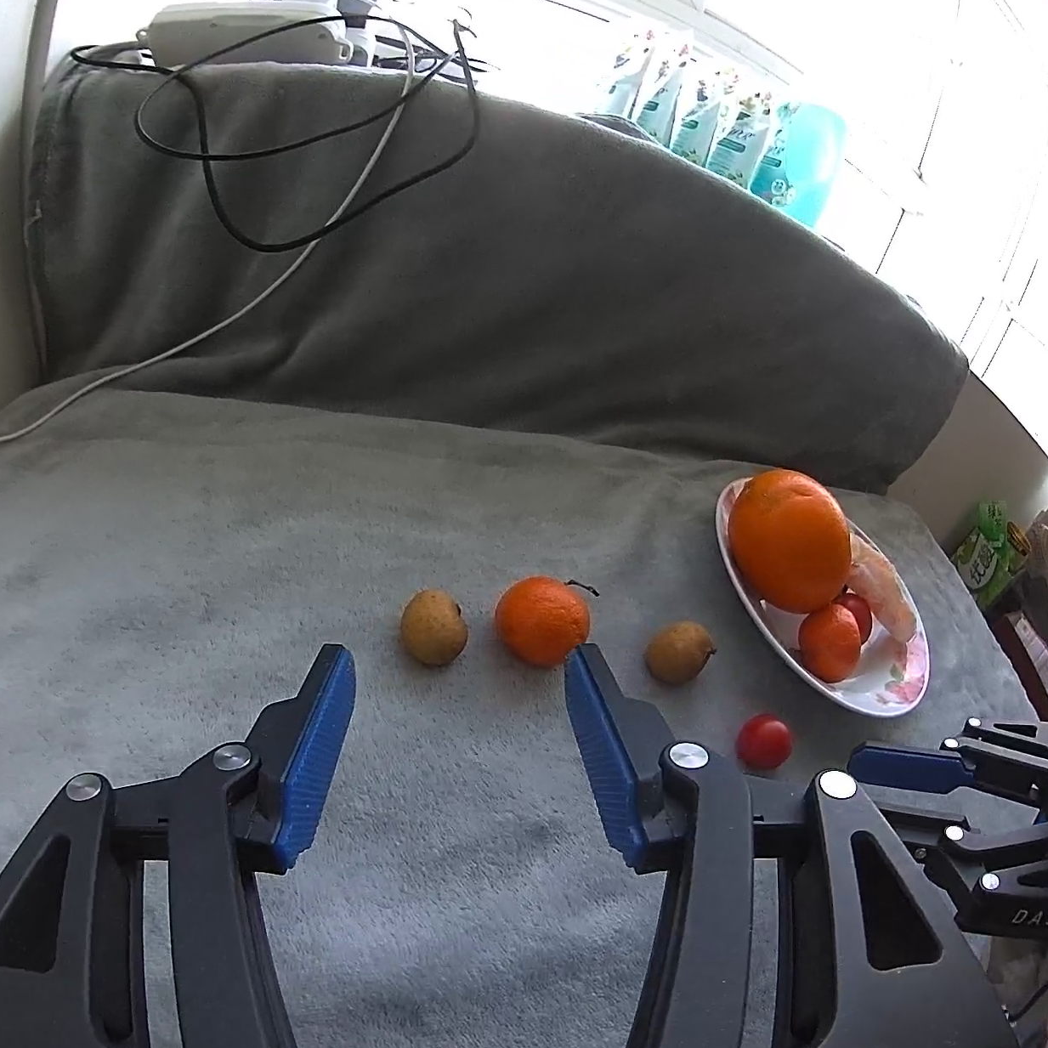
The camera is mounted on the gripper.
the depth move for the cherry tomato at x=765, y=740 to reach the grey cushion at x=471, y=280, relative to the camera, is farther
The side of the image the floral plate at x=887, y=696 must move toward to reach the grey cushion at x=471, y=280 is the left.
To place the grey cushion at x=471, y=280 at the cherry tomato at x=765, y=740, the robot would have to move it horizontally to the right in the image.
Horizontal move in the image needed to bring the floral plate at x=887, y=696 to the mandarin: left.
